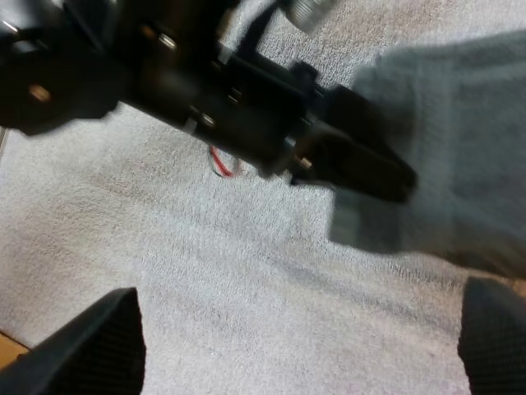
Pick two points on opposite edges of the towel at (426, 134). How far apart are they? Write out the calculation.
True size ~ 16.5 cm
Endpoints: (426, 46), (426, 253)
Apparent size = 253 - 46 = 207 px
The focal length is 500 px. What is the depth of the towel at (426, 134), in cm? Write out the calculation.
Distance = focal length * true size / apparent size = 500 * 16.5 / 207 = 39.9 cm
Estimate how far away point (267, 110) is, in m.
0.282
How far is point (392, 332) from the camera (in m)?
0.368
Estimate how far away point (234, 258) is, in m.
0.439
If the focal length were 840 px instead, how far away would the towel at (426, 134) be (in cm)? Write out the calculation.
Distance = focal length * true size / apparent size = 840 * 16.5 / 207 = 67.0 cm
